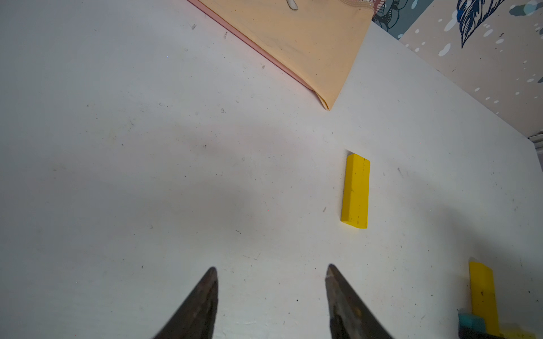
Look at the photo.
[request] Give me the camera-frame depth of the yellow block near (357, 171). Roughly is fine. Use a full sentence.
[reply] The camera is separated from the yellow block near (357, 171) by 26 cm.
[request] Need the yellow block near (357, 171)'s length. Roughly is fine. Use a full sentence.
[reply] End to end, the yellow block near (357, 171) spans about 9 cm.
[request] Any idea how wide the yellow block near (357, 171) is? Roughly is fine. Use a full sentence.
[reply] A gripper closing on the yellow block near (357, 171) needs an opening of about 3 cm.
